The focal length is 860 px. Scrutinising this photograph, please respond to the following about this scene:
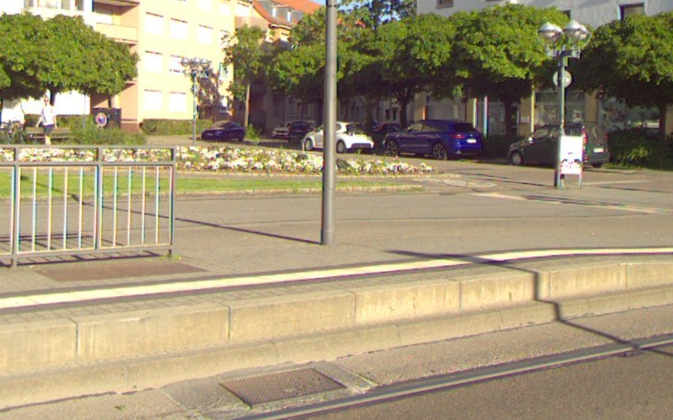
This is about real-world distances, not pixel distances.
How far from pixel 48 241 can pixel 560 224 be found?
21.8ft

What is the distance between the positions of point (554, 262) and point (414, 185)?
11887mm

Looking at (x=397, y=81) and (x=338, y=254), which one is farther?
(x=397, y=81)

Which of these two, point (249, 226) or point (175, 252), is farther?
point (249, 226)

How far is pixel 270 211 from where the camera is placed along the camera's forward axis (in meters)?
11.1

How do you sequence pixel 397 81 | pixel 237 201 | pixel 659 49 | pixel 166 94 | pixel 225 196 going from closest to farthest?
pixel 237 201 → pixel 225 196 → pixel 659 49 → pixel 397 81 → pixel 166 94

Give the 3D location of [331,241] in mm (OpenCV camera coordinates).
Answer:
(-67, 275, 8021)

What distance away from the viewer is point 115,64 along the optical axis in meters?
36.3

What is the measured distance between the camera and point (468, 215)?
478 inches

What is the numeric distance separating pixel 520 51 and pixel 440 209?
959 inches

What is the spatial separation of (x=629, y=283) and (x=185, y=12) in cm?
6342

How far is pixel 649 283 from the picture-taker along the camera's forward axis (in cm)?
784

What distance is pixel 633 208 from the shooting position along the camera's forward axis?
1537 cm

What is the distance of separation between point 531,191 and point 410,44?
20943mm

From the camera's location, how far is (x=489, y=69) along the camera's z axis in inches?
1525

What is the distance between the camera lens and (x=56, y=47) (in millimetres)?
32493

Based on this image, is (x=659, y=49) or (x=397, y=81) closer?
(x=659, y=49)

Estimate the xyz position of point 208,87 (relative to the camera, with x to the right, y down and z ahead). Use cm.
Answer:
(-1096, -1001, 7238)

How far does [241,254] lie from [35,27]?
2903 centimetres

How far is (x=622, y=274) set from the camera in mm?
7919

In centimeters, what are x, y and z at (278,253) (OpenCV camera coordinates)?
(-50, 34, 720)

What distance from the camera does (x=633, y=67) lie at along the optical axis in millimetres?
34619

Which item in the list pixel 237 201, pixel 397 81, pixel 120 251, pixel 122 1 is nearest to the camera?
pixel 120 251
